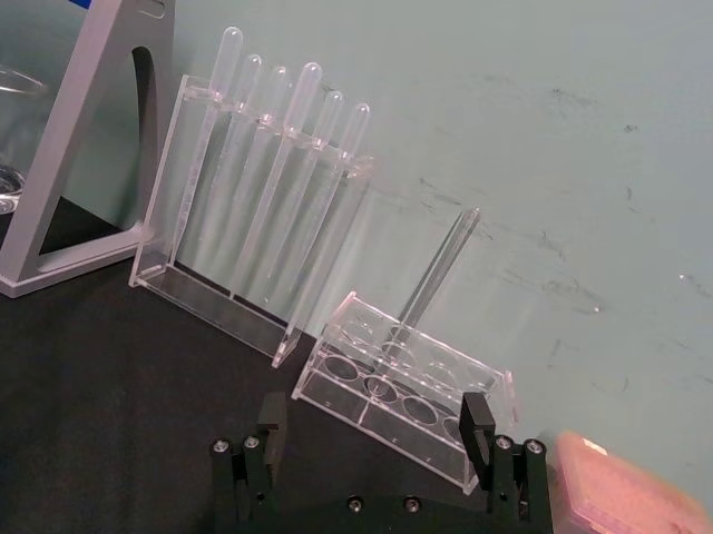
**Is the distance from the camera to the point at (48, 284) smaller than the distance from the camera to the point at (309, 327)? (Y/N)**
Y

**Check if the point at (343, 279) is closer to camera than the point at (544, 61). (Y/N)**
N

**I want to know how far the point at (57, 117) is from the camera. I need it in cm.**
29.7 centimetres, roughly.

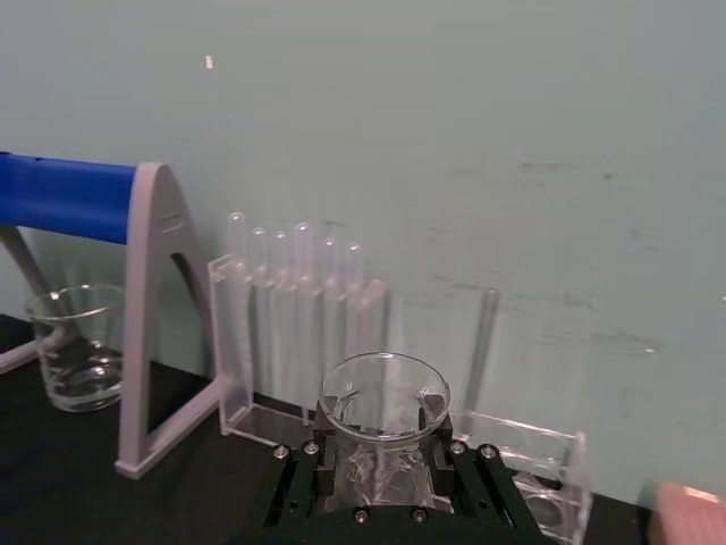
**Is the distance from the camera to the point at (565, 26) smaller than the distance from the camera to the point at (183, 271)? (Y/N)**
Y

**Check if the point at (281, 243) is closer to camera than the point at (667, 126). (Y/N)**
N

**I want to know how far the point at (683, 479) is from the camera. I need it in cm.**
36.7 centimetres, roughly.

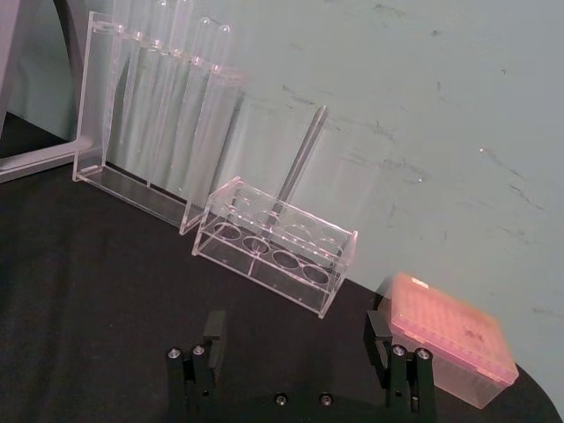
**Is the distance from the camera to the point at (171, 102) smaller than the distance from the camera to the point at (270, 372)? (Y/N)**
N

**Check if the point at (256, 166) is closer to camera than the point at (78, 366). (Y/N)**
N

**I want to know how far the point at (271, 216) is from the camera. I need it in cm.**
42.4 centimetres, roughly.

